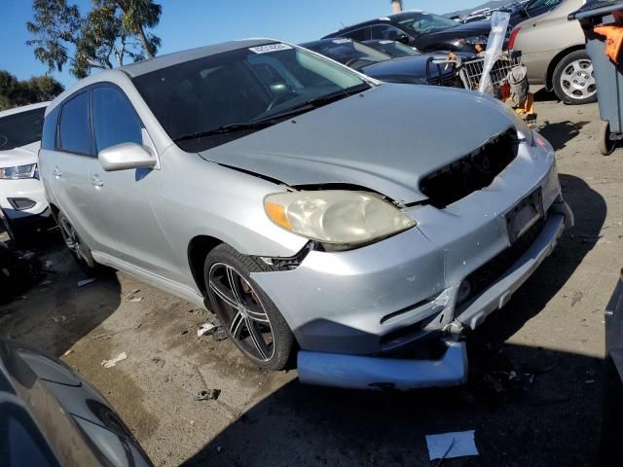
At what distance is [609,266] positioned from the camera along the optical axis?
3.05 metres

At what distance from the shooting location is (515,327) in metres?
2.71

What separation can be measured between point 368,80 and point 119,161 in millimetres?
1863

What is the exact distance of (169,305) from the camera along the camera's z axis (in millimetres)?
4148

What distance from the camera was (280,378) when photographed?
9.10 feet

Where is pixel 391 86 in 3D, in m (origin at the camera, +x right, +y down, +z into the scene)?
(0.56, -1.02, 3.55)

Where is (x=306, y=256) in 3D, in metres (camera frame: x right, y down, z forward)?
(-0.02, 0.10, 2.14)

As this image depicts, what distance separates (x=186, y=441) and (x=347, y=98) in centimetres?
222

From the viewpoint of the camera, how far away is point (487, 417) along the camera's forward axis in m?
2.19

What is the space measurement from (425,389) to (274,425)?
78 cm

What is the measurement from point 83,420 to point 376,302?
44.7 inches

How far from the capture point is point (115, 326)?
13.4 ft

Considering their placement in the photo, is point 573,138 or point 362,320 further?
point 573,138

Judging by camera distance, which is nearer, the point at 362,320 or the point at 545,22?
the point at 362,320

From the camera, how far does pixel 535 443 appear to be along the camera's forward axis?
2002mm

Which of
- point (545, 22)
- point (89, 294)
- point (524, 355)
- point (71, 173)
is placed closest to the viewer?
point (524, 355)

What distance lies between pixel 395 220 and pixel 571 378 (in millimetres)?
1068

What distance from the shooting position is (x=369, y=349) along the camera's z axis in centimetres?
215

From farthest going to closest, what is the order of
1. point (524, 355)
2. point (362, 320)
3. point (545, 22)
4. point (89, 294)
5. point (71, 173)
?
1. point (545, 22)
2. point (89, 294)
3. point (71, 173)
4. point (524, 355)
5. point (362, 320)

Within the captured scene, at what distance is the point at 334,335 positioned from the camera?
218cm

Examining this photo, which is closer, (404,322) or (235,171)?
(404,322)

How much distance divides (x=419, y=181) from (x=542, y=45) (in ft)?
18.5

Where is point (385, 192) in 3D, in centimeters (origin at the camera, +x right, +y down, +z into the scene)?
(32, -18, 222)
